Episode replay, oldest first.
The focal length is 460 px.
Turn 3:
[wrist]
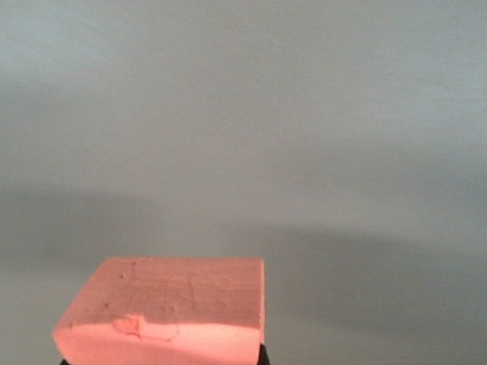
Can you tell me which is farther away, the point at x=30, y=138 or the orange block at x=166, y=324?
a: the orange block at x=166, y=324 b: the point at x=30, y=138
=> b
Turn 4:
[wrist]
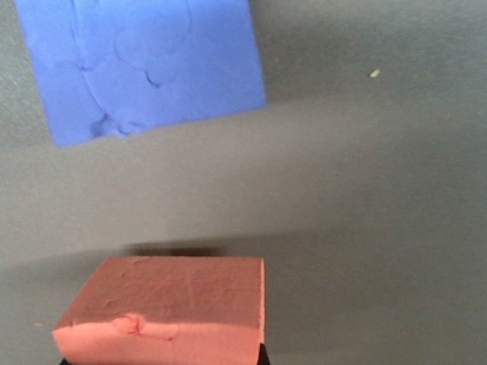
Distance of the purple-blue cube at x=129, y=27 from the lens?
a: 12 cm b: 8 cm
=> a
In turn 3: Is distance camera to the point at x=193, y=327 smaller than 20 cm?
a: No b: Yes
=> b
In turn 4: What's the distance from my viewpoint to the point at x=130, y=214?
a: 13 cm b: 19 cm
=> b
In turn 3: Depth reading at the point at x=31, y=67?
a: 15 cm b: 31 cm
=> b
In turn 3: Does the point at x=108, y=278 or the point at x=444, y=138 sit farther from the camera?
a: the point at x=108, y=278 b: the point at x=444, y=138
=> b
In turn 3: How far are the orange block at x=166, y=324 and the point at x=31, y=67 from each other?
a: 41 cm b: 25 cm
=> b
